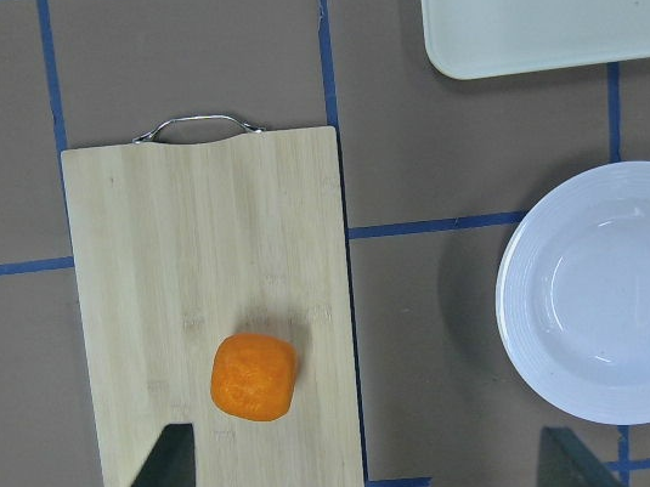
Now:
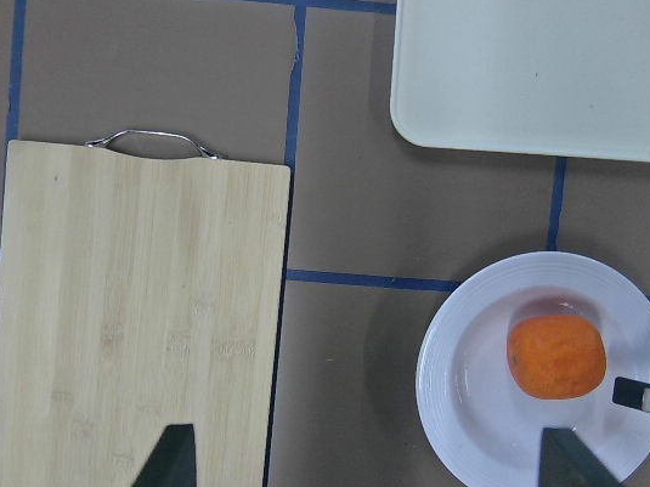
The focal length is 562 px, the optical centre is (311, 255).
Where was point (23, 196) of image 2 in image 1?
[85, 202]
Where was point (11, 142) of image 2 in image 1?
[63, 153]
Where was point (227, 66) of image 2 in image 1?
[255, 36]
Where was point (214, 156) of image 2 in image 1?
[258, 129]
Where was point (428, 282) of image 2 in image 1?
[492, 217]
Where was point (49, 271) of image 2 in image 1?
[122, 270]
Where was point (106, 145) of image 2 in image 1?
[152, 138]
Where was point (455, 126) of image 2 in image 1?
[495, 52]
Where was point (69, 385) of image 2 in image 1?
[162, 374]
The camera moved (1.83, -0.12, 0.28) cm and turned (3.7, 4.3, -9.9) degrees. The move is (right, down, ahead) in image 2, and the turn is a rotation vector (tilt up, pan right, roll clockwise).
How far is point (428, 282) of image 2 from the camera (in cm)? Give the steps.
In image 1: (492, 217)
Lens distortion: small
With the camera's turn undone = (492, 217) rotated by (-3.7, -4.3, 9.9) degrees = (447, 281)
Disparity in x = 447 - 428 = 19 px
Pixels from centre = 447 - 311 = 136 px
Depth = (focal length * move right - pixels from centre * move ahead) / disparity = (562 * 1.83 - 136 * 0.28) / 19 = (1028.46 - 38.08) / 19 = 990.38 / 19 = 52.1 cm
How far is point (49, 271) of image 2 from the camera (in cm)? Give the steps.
In image 1: (122, 270)
Lens distortion: small
With the camera's turn undone = (122, 270) rotated by (-3.7, -4.3, 9.9) degrees = (71, 270)
Disparity in x = 71 - 49 = 22 px
Pixels from centre = 71 - 311 = -240 px
Depth = (focal length * move right - pixels from centre * move ahead) / disparity = (562 * 1.83 - (-240) * 0.28) / 22 = (1028.46 - (-67.2)) / 22 = 1095.66 / 22 = 49.8 cm
